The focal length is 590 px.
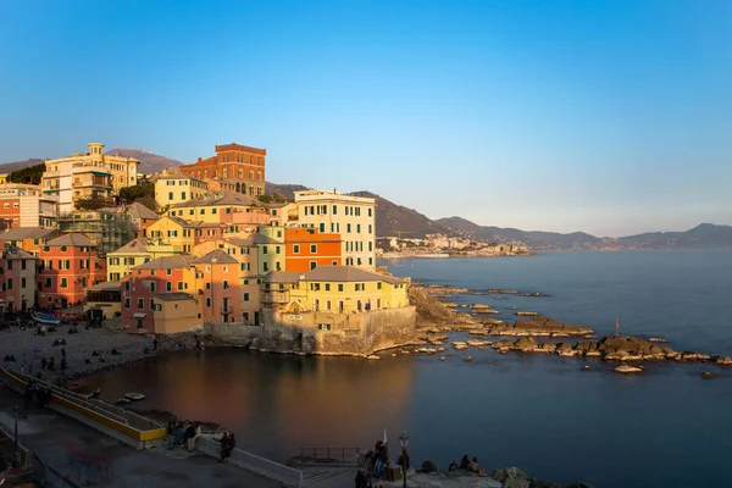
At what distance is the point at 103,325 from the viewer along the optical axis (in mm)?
60500

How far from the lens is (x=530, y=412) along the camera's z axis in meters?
40.8

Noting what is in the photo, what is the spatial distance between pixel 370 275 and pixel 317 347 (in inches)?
341

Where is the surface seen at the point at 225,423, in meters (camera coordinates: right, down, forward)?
(-8.64, 11.04, 36.03)

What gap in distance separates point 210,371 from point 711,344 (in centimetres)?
5461

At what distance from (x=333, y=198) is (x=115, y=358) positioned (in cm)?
2952

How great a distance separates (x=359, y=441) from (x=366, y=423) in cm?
343

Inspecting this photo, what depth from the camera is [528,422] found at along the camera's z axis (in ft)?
127

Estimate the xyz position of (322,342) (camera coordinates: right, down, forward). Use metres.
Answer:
(-4.09, 9.27, 55.47)

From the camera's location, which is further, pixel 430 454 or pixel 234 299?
pixel 234 299

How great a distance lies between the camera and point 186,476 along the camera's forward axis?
64.8 feet

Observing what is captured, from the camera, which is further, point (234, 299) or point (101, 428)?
point (234, 299)

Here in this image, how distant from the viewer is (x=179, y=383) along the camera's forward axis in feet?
148

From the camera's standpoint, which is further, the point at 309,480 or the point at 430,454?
the point at 430,454

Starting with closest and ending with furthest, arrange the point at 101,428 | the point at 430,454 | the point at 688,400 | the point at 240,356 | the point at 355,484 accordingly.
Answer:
the point at 355,484, the point at 101,428, the point at 430,454, the point at 688,400, the point at 240,356

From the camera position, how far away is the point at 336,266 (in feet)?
194

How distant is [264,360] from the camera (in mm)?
53719

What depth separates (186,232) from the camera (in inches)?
2864

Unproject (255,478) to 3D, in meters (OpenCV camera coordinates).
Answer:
(-3.71, 7.90, 19.75)

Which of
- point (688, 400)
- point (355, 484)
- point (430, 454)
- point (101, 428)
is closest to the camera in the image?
point (355, 484)

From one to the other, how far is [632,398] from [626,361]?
41.5 feet

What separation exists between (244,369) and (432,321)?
3331 centimetres

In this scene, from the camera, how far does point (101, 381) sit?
148 feet
